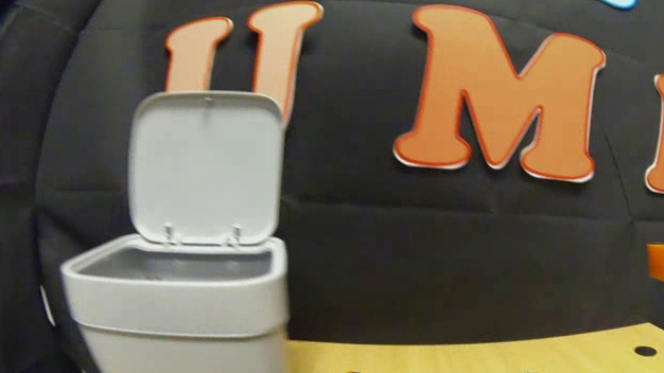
The camera's distance to the spot at pixel (510, 51) comes out to 19.1 inches.
In this photo, of the spot at pixel (298, 189) and the garbage bin at (184, 334), the one closer to the camera is the garbage bin at (184, 334).
The distance between the lens and the spot at pixel (648, 0) is 15.9 inches.
The spot at pixel (476, 331) has a depth from the camera of 22.1 inches.
